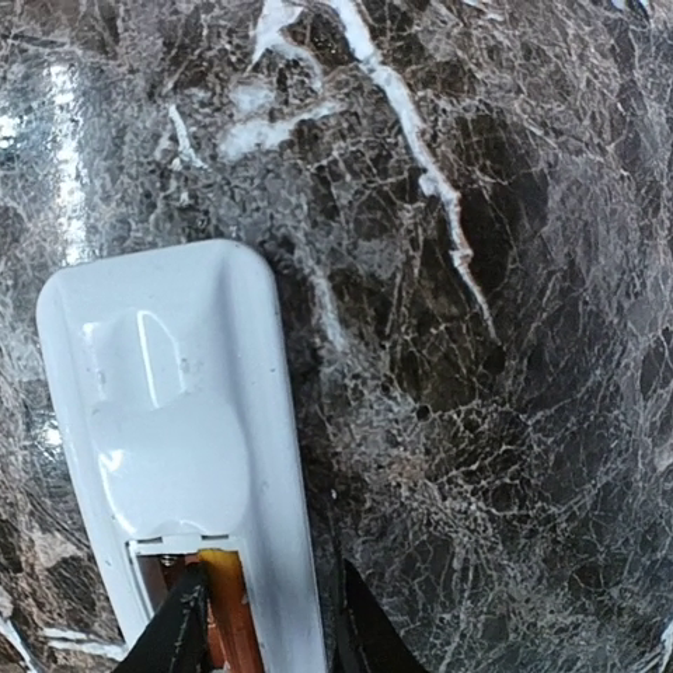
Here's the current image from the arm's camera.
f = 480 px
1. how much further does the gripper need to advance to be level with the slim white rectangular remote control
9 millimeters.
2. In this picture, the slim white rectangular remote control is left of the gripper or right?
Left.
3. Is the thin orange-red cylindrical battery left or right of the gripper, and by how much?
Left by 9 millimeters.
4. Vertical offset of the slim white rectangular remote control w.r.t. gripper axis, end-effector frame.
Up by 36 millimeters.
